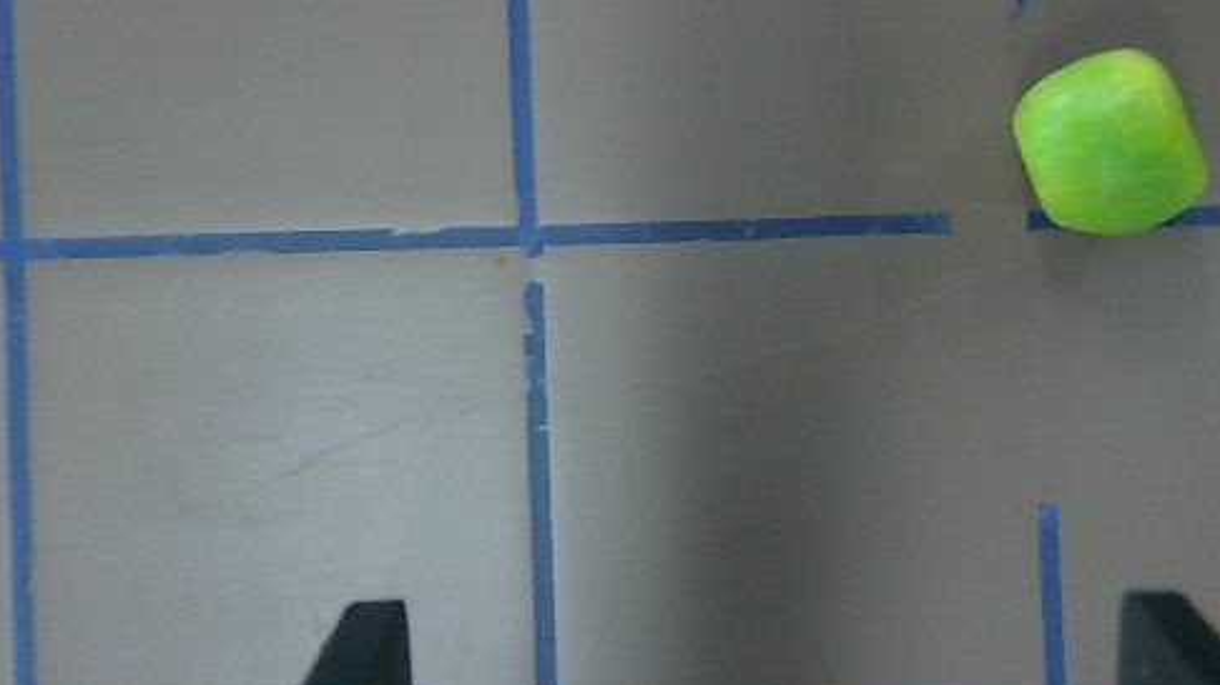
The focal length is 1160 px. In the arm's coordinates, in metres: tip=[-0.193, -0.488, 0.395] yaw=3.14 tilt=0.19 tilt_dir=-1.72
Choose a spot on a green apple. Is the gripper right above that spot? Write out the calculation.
Green apple: pixel (1115, 161)
Going straight down, the gripper lands at: (681, 386)
Offset right in the picture ≈ 0.188 m
Offset up in the picture ≈ 0.095 m
Picture right, in the arm's axes = (cos(yaw), sin(yaw)) = (cos(3.14), sin(3.14)) = (-1.000, 0.002)
Picture up, in the arm's axes = (-sin(yaw), cos(yaw)) = (-0.002, -1.000)
Move = offset right × picture right + offset up × picture up = 0.188 × (-1.000, 0.002) + 0.095 × (-0.002, -1.000) = (-0.188, -0.095) m
Goal = tip + move = (-0.193, -0.488) + (-0.188, -0.095) = (-0.381, -0.583) m
Distance to move = √((-0.188)² + (-0.095)²) = 0.211 m
Lined up (within 0.02 m)? 0.211 ≥ 0.02, so no
